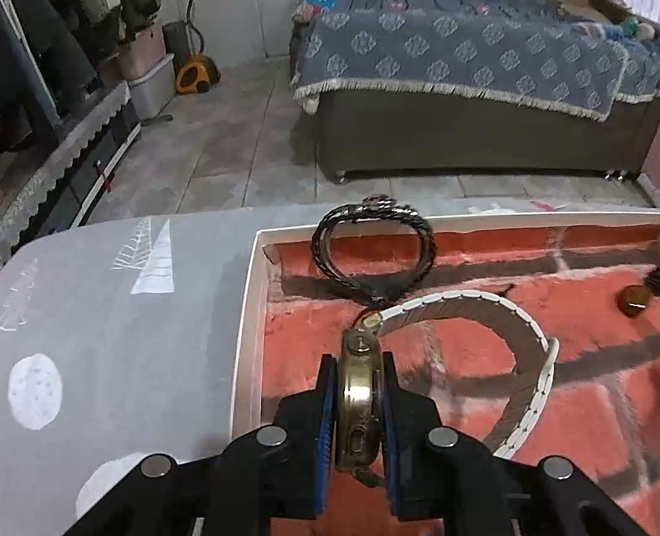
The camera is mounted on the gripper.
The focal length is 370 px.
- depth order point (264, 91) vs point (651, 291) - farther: point (264, 91)
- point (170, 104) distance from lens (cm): 244
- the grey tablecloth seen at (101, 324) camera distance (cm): 23
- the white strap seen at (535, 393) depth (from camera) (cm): 11
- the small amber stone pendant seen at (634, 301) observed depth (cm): 20
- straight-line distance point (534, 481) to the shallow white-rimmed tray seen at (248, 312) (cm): 16
